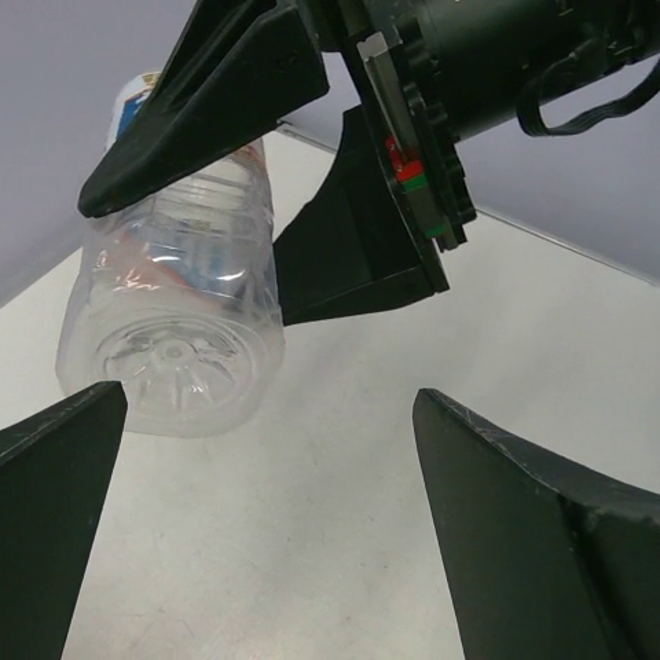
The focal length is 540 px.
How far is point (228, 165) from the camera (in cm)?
16.2
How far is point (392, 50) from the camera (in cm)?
13.1
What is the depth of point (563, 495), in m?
0.076
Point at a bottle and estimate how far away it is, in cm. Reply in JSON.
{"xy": [179, 343], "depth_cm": 14.0}
